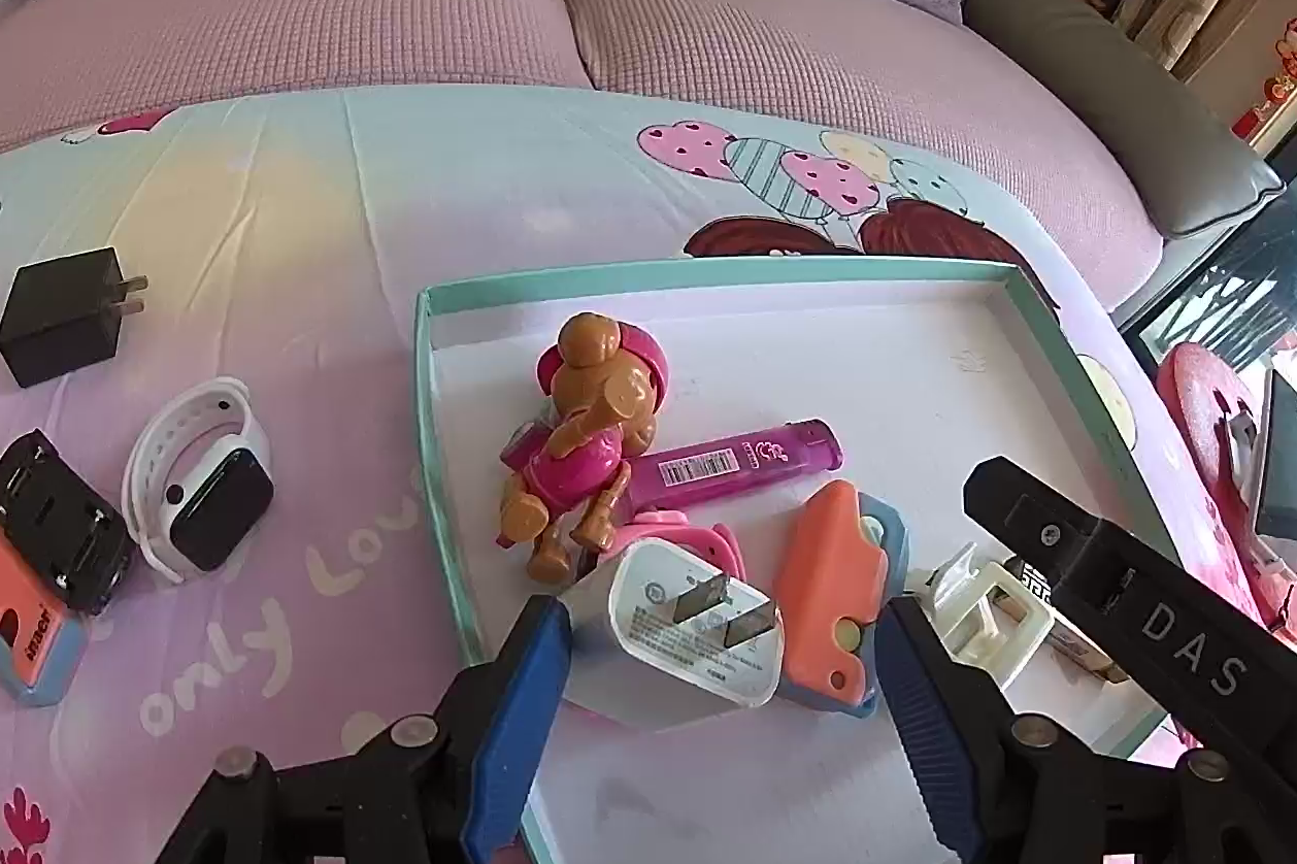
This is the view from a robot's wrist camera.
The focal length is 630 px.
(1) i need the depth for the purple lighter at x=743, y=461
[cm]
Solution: 20.9 centimeters
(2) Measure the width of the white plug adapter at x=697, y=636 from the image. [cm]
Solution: 4.1 centimeters
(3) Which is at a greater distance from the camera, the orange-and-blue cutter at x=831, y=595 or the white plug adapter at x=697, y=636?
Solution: the orange-and-blue cutter
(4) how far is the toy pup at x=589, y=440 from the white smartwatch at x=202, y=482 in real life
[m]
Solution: 0.111 meters
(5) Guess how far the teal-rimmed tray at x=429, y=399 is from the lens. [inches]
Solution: 7.0 inches
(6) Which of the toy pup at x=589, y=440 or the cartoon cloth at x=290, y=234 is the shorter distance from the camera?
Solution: the toy pup
